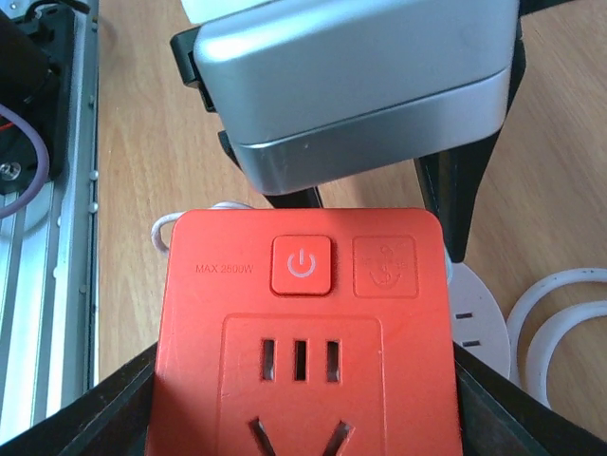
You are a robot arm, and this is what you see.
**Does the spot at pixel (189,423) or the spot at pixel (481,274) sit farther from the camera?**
the spot at pixel (481,274)

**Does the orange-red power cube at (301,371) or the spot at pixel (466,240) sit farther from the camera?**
the spot at pixel (466,240)

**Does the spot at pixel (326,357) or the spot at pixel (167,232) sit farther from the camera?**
the spot at pixel (167,232)

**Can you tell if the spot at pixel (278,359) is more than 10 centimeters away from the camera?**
no

